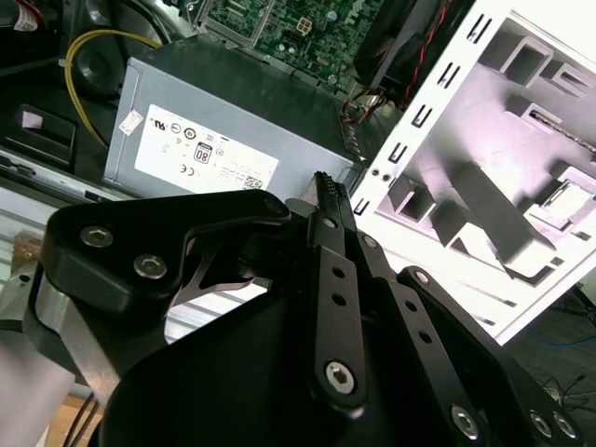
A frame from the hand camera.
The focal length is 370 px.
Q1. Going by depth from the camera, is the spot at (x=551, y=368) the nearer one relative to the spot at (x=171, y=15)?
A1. no

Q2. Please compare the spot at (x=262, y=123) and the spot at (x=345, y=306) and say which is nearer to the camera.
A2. the spot at (x=345, y=306)

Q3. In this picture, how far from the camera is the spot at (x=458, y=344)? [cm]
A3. 9.7 cm

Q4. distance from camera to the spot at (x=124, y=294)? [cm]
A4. 6.8 cm

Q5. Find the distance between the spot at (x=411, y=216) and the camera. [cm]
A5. 36.7 cm

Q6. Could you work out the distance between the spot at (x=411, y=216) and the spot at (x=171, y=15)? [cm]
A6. 28.4 cm

